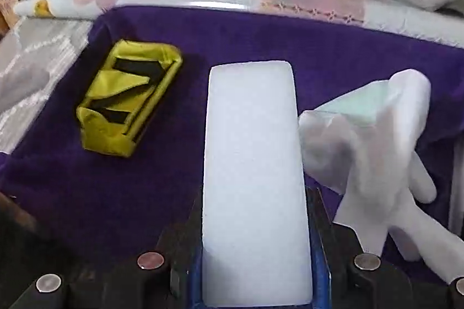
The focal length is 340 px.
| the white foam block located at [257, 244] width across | 2.9 centimetres |
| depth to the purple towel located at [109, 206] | 22.1 centimetres |
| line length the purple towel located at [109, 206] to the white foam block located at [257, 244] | 17.4 centimetres |
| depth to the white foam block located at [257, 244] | 8.8 centimetres |
